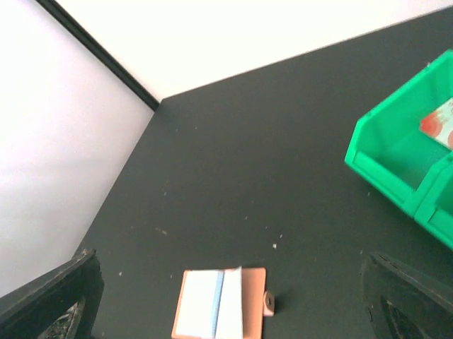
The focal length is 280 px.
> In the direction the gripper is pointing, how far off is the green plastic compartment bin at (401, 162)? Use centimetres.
Approximately 27.7 centimetres
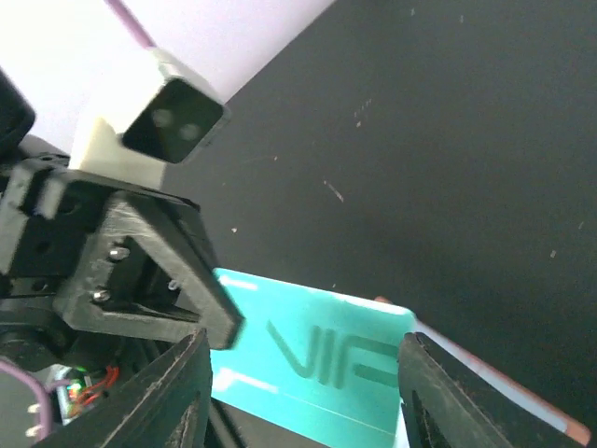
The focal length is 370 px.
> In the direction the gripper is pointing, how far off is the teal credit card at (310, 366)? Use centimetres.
Approximately 2.7 centimetres
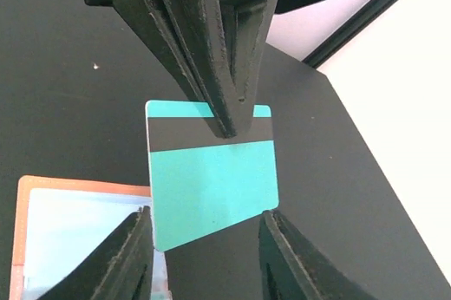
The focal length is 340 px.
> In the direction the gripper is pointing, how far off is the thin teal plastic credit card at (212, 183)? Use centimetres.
Approximately 4.2 centimetres
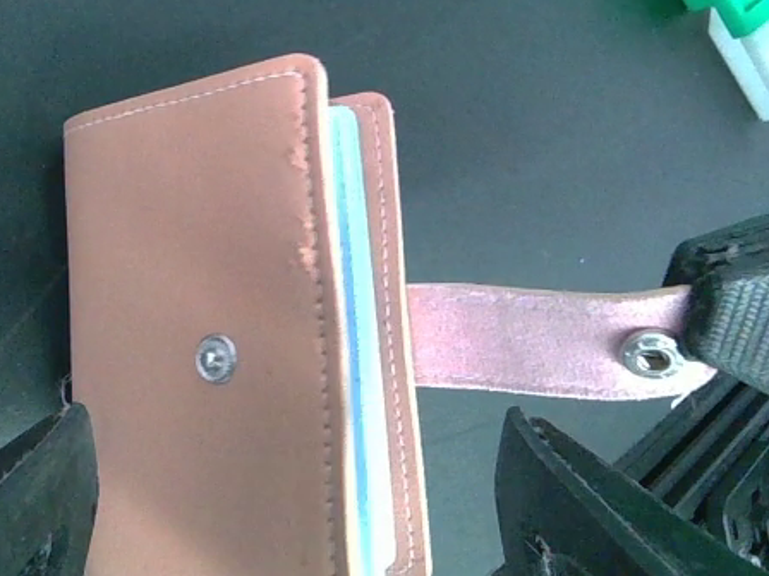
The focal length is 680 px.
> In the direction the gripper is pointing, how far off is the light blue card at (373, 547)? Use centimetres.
Approximately 1.0 centimetres
